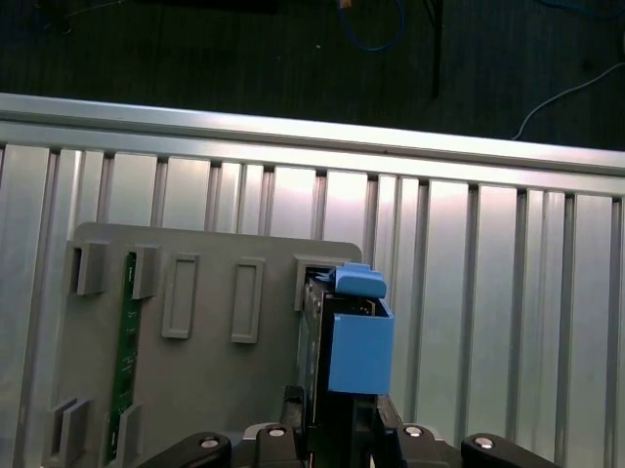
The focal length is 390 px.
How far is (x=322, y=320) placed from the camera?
0.418ft

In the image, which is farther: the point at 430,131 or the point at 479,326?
the point at 430,131

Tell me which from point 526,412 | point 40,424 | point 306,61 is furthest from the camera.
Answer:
point 306,61

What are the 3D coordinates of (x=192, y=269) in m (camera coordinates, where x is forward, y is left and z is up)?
(0.267, 0.083, -0.021)

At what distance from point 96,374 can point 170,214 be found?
0.403 ft

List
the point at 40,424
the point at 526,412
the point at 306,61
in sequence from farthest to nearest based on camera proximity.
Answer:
the point at 306,61 → the point at 526,412 → the point at 40,424

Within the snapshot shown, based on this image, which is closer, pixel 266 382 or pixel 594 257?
pixel 266 382

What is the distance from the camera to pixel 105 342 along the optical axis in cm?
26.8

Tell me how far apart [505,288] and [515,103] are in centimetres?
107.9

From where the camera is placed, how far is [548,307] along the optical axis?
297 millimetres

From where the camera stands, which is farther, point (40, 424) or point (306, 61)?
point (306, 61)

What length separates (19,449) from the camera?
10.55 inches

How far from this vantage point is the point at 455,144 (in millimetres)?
298

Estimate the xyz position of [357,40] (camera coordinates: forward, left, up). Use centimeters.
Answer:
(112.5, -13.2, 58.2)

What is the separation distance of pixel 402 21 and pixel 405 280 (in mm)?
1103

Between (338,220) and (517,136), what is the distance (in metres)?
1.09

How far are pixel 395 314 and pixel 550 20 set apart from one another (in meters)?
1.34

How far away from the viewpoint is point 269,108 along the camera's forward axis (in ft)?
3.58

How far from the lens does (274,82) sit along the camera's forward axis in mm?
1099

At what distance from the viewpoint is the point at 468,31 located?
1.16 m

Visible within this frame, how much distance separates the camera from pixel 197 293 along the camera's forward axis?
272mm

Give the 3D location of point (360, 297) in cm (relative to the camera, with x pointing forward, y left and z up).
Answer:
(13.0, -1.6, -2.0)

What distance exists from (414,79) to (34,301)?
1.12m
